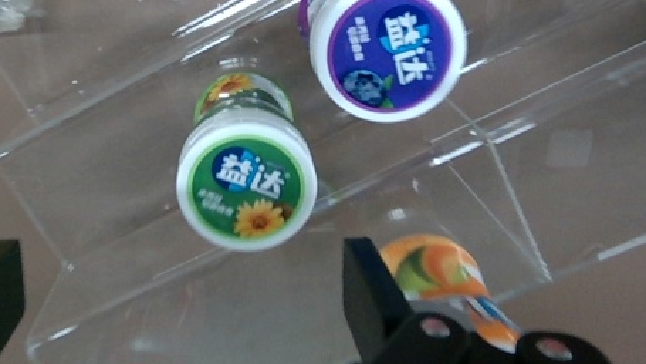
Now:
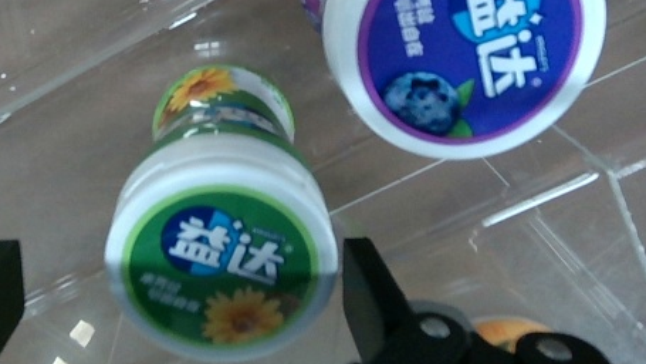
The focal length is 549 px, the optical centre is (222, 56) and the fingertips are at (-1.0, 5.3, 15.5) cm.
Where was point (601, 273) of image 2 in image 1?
[489, 205]
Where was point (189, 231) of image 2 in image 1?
[229, 163]
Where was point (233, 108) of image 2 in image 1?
[253, 97]
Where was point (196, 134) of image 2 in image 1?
[229, 110]
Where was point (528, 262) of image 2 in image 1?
[444, 199]
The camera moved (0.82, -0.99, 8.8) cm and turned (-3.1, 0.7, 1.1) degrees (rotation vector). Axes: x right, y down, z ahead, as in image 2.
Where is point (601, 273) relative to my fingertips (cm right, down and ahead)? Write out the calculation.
Match in image 1: (489, 205)
Lens distortion: small
Without the rotation = (489, 205) rotated by (3.1, -0.7, -1.1) degrees = (480, 168)
Disparity in x = 480 - 601 = -121 px
Pixels from centre = 480 - 222 = 258 px
Depth = (focal length * move right - pixels from centre * move ahead) / disparity = (549 * 0.82 - 258 * 8.8) / (-121) = (450.18 - 2270.4) / (-121) = -1820.22 / (-121) = 15.0 cm
Right of the camera ~ 10.5 cm
Down from the camera ~ 6.0 cm
Offset = (right, down, depth) - fingertips = (10.5, 6.0, 15.0) - (-1.0, 5.3, 15.5) = (11.5, 0.7, -0.5) cm
Is that point where the fingertips would close? no
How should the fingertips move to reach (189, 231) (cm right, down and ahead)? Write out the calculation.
Match in image 1: (229, 163)
Lens distortion: small
Without the rotation = (229, 163) rotated by (3.1, -0.7, -1.1) degrees = (224, 132)
Disparity in y = 132 - 231 = -99 px
Pixels from centre = 132 - 56 = 76 px
Depth = (focal length * move down - pixels from centre * move ahead) / disparity = (549 * (-0.99) - 76 * 8.8) / (-99) = (-543.51 - 668.8) / (-99) = -1212.31 / (-99) = 12.2 cm
Right of the camera = (x - centre x) * depth / focal length = (189 - 222) * 12.2 / 549 = -0.7 cm
Down from the camera = (y - centre y) * depth / focal length = (231 - 56) * 12.2 / 549 = 3.9 cm
Offset = (right, down, depth) - fingertips = (-0.7, 3.9, 12.2) - (-1.0, 5.3, 15.5) = (0.3, -1.4, -3.3) cm
Is that point where the fingertips would close? no
